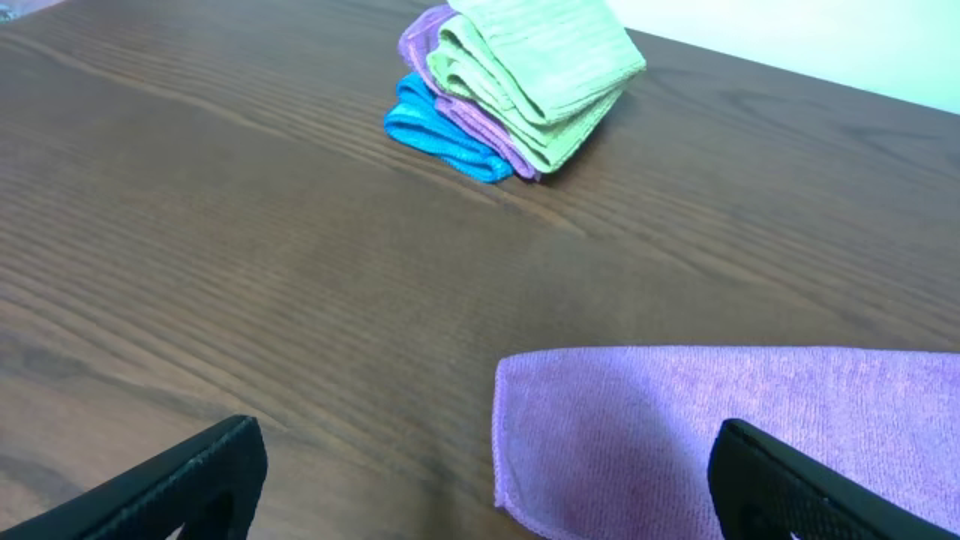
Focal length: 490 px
[request] Left or right of the gripper: the purple cloth at pixel (x=611, y=413)?
[reply] Right
[request] How far ahead of the fingertips, along the approach axis, is the purple cloth at pixel (x=611, y=413)? Answer in millimetres.
[reply] 94 mm
